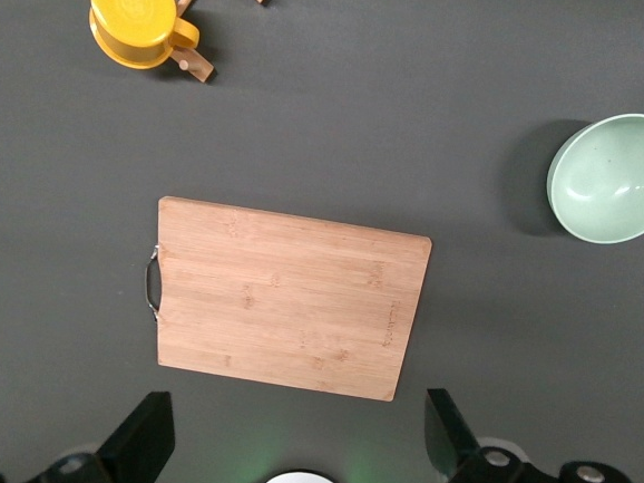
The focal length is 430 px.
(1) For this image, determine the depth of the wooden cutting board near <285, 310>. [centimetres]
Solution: 55.3
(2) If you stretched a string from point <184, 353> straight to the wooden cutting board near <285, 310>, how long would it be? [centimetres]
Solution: 15.9
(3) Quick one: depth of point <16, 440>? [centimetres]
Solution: 66.7
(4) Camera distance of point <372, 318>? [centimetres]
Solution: 54.9
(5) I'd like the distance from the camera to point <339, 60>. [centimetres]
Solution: 46.9
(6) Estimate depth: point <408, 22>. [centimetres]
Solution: 45.4
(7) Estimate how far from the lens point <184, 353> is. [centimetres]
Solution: 58.6
